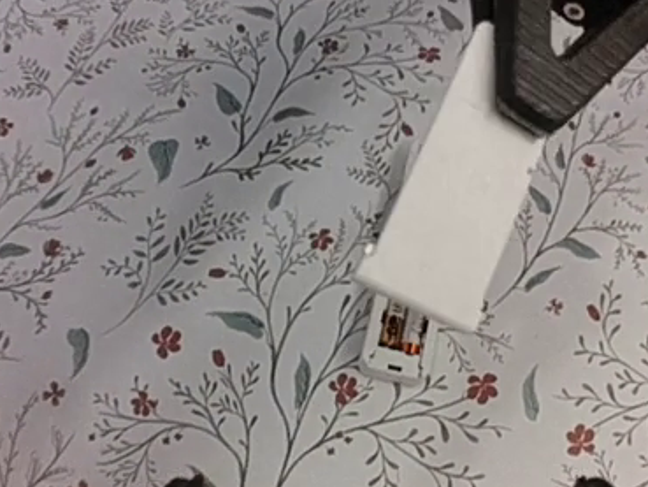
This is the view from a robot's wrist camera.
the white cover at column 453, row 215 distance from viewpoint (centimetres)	11
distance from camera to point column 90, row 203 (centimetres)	35
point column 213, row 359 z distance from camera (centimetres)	31
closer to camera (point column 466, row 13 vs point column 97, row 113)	point column 97, row 113
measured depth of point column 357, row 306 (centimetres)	33
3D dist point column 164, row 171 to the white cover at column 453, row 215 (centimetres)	28
